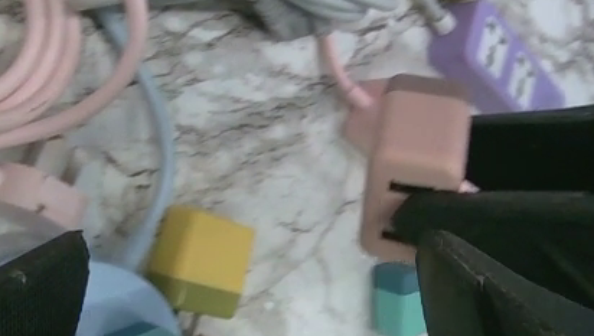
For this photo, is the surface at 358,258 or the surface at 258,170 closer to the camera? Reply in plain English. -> Going with the surface at 258,170.
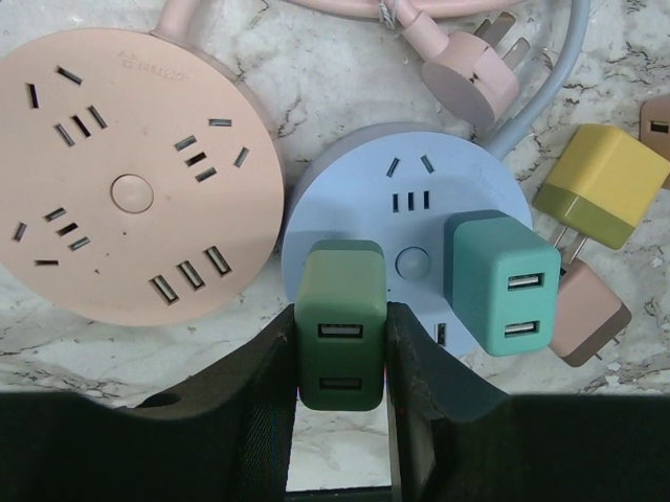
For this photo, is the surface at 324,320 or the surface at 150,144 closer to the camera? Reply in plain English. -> Going with the surface at 324,320.
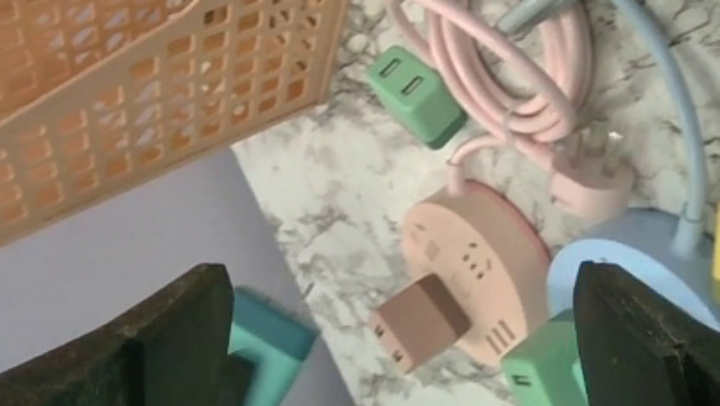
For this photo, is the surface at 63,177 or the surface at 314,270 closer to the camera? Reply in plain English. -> Going with the surface at 63,177.
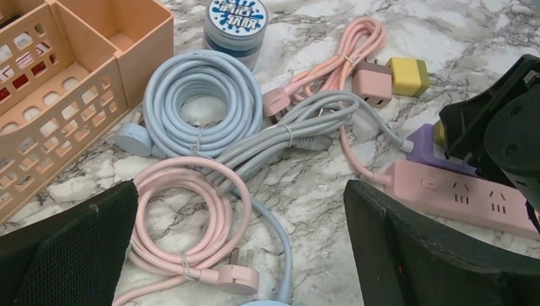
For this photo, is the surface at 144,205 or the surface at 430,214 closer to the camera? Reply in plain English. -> Going with the surface at 144,205.
